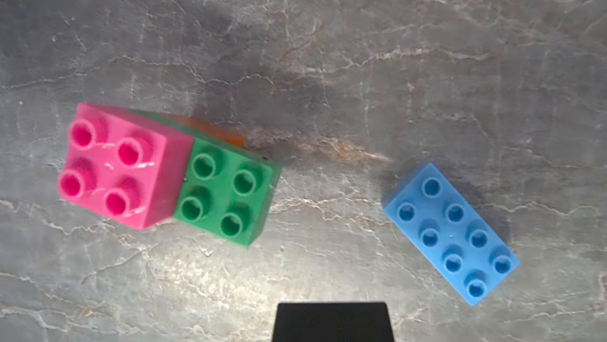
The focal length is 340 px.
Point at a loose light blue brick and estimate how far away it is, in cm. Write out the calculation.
Location: (450, 232)
Edges: (402, 181), (497, 285)
Size in the image = √((497 - 402)² + (285 - 181)²) = 141 px
Real size ≈ 6.7 cm
Depth = focal length × real size / size in the image = 340 × 6.7 / 141 = 16.2 cm
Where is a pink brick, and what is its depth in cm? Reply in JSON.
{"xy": [124, 163], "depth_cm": 10.7}
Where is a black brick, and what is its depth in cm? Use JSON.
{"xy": [333, 337], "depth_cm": 8.7}
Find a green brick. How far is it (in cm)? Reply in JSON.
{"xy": [226, 195], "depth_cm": 13.0}
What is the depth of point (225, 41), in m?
0.180
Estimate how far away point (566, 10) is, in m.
0.167
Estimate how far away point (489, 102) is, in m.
0.175
